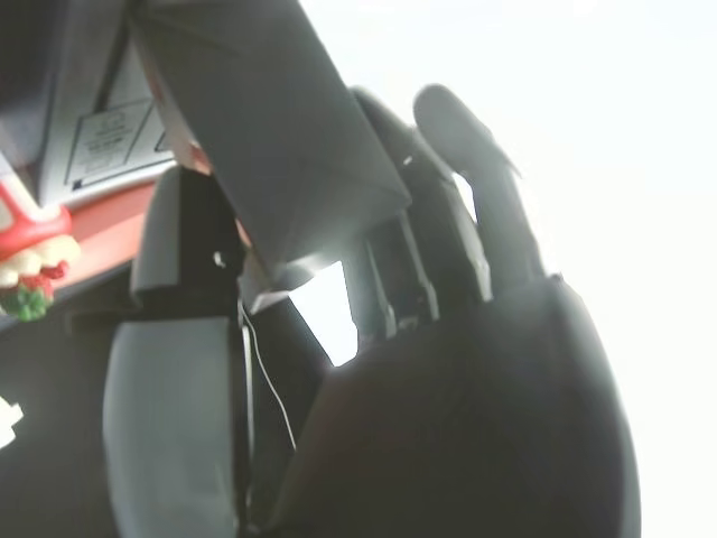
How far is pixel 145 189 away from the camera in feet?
1.043
